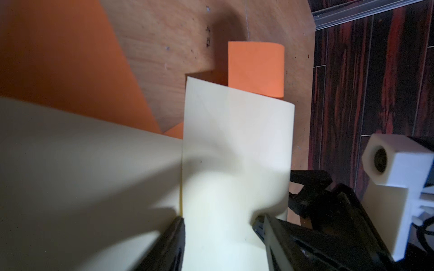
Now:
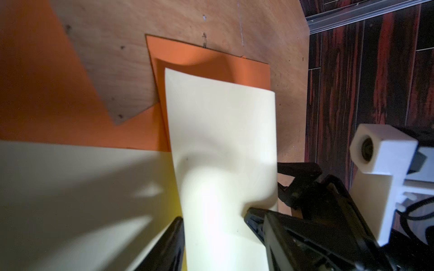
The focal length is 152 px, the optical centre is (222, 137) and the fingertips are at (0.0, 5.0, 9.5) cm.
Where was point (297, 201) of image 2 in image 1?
[307, 210]
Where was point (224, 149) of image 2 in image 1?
[237, 156]
